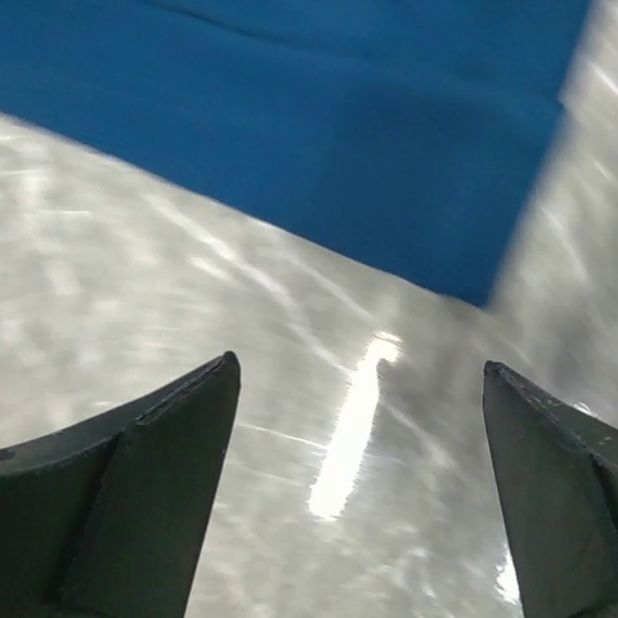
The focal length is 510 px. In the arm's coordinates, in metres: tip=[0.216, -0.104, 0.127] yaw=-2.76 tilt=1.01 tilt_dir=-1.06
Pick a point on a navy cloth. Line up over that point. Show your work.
Navy cloth: at (383, 129)
Going straight down, the gripper lands at: (414, 372)
Error right in the image ≈ -0.017 m
Error up in the image ≈ 0.130 m
Image right, in the arm's axes = (cos(yaw), sin(yaw)) = (cos(-2.76), sin(-2.76)) = (-0.928, -0.372)
Image up, in the arm's axes = (-sin(yaw), cos(yaw)) = (0.372, -0.928)
Move = error right × image right + error up × image up = -0.017 × (-0.928, -0.372) + 0.130 × (0.372, -0.928) = (0.064, -0.114) m
Target = tip + move = (0.216, -0.104) + (0.064, -0.114) = (0.280, -0.218) m
Distance to move = √(0.064² + (-0.114)²) = 0.131 m
Lined up before the move (within 0.02 m)? 0.131 ≥ 0.02, so no
